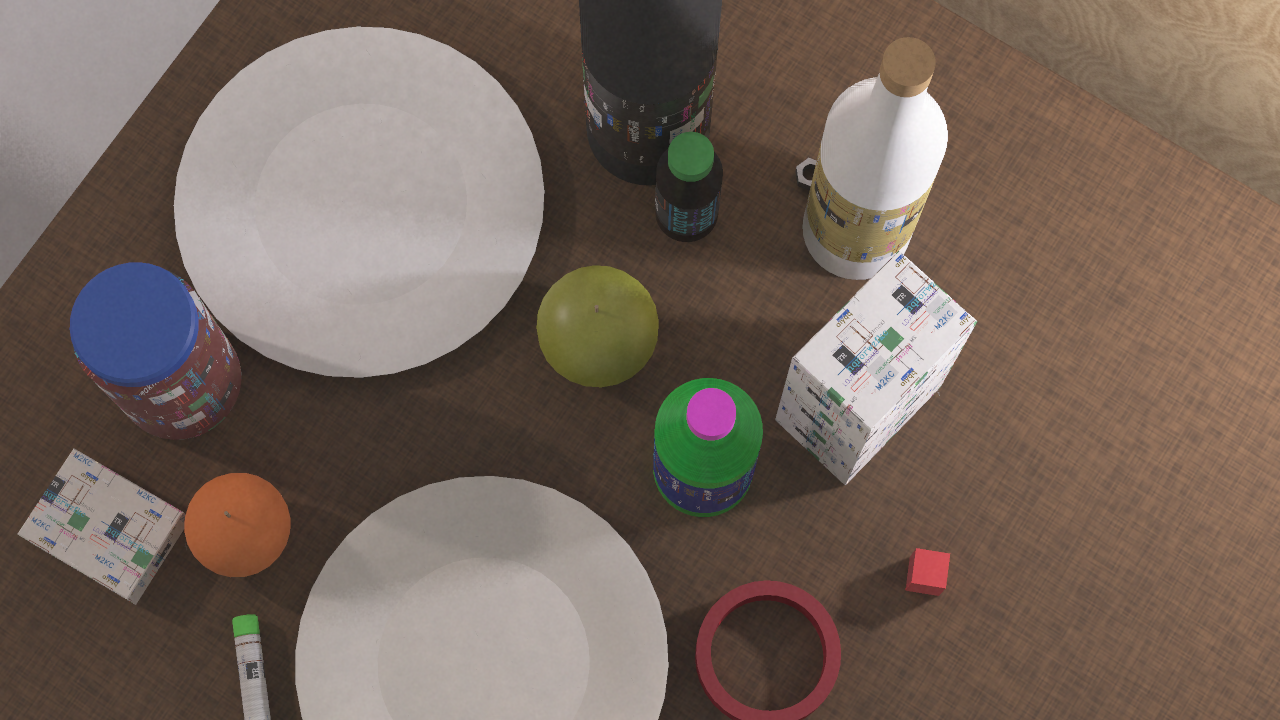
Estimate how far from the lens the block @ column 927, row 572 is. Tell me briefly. Around 1.43 m.
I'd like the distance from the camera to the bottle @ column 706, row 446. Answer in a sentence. It's 1.34 m away.
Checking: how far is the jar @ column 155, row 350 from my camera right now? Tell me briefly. Close to 1.34 m.
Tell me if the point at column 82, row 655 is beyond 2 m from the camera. no
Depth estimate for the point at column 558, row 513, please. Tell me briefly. Approximately 1.45 m.
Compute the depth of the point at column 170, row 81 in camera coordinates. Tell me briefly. Roughly 1.55 m.
